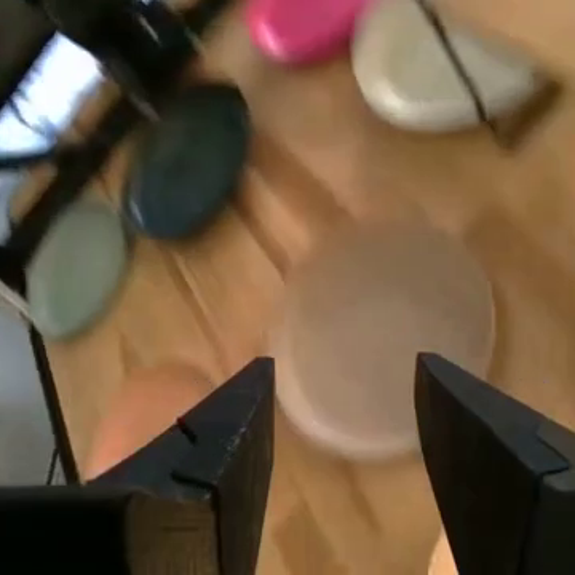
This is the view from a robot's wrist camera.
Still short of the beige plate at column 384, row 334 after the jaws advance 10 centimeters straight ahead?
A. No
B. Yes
B.
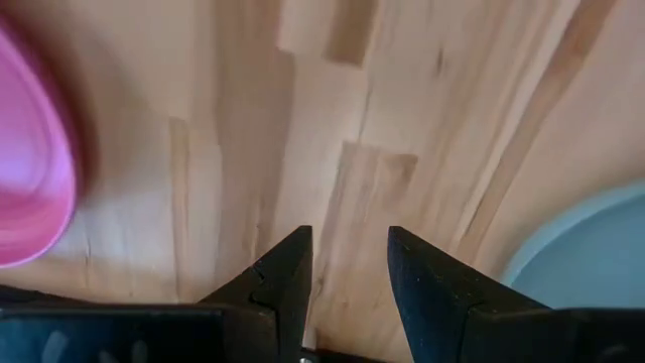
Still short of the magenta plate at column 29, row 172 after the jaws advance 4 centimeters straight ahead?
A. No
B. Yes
B.
